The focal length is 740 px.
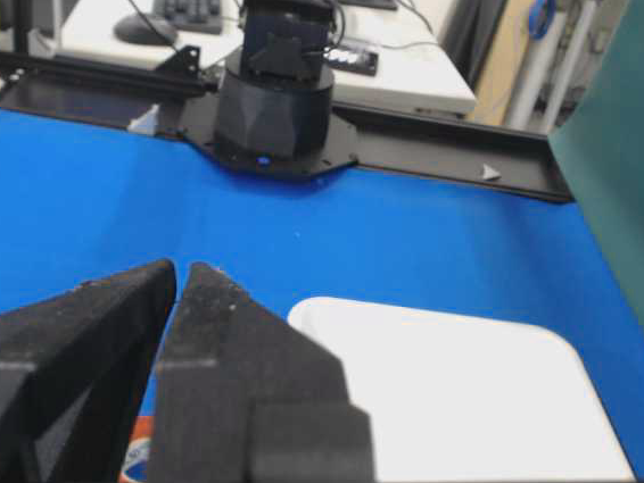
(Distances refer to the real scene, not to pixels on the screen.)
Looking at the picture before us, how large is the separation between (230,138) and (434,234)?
234mm

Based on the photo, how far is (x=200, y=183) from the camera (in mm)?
737

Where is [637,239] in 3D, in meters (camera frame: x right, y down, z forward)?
(0.303, -0.002, 0.717)

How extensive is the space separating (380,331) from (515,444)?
0.125 meters

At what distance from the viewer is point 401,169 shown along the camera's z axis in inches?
33.35

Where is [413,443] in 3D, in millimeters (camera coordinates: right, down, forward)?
(62, 138, 505)

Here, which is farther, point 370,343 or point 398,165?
point 398,165

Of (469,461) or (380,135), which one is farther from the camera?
(380,135)

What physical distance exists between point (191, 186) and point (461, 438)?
0.363m

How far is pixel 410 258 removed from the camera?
0.699 m

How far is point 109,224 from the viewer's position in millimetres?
648

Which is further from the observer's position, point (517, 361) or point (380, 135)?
point (380, 135)

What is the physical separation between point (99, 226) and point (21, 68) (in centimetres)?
36.4

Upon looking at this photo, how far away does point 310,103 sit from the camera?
0.760 metres

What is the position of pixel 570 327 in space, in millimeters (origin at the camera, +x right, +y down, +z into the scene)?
(219, 76, 656)

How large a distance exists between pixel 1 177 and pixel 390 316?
38.5 cm

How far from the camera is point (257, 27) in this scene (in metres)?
0.706

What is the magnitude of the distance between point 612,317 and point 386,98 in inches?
26.79

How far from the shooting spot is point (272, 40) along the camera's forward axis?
2.331 ft

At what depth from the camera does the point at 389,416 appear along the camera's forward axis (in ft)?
1.712

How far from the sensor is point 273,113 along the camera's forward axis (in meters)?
0.749
